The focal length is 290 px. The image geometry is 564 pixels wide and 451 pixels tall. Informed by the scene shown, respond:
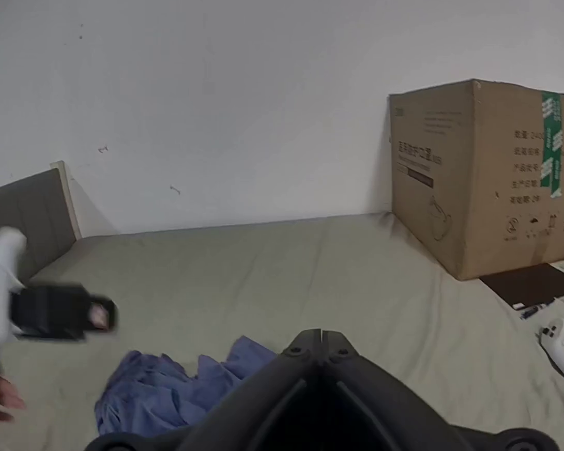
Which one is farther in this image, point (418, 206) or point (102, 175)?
point (102, 175)

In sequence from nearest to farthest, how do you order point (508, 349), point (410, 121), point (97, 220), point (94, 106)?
1. point (508, 349)
2. point (410, 121)
3. point (94, 106)
4. point (97, 220)

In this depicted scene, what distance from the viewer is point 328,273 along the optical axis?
0.774m

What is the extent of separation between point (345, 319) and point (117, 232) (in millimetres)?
1175

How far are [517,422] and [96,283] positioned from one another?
3.531 feet

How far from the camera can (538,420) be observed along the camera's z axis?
254mm

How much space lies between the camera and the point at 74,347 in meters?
0.532

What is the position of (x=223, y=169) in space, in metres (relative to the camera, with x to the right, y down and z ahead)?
(-0.242, -0.225, 1.180)

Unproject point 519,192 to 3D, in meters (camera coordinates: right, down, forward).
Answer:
(0.580, -0.075, 0.561)

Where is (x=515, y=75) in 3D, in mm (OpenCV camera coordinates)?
(1068, -698, 952)

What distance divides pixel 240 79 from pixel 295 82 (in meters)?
0.215

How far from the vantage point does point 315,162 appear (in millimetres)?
1162

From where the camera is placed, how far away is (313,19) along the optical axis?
0.955 metres

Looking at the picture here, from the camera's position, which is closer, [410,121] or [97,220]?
[410,121]

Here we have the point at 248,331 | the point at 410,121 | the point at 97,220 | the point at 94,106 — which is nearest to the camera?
the point at 248,331

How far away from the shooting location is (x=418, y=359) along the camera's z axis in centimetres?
44.5

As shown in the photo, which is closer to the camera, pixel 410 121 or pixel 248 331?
pixel 248 331

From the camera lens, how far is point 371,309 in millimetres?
602

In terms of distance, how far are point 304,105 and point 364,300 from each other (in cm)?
78.8

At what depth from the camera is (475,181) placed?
564 millimetres

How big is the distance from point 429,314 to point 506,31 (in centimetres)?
133.1

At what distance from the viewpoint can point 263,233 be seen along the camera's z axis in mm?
1095

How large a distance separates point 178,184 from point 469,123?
109.1cm
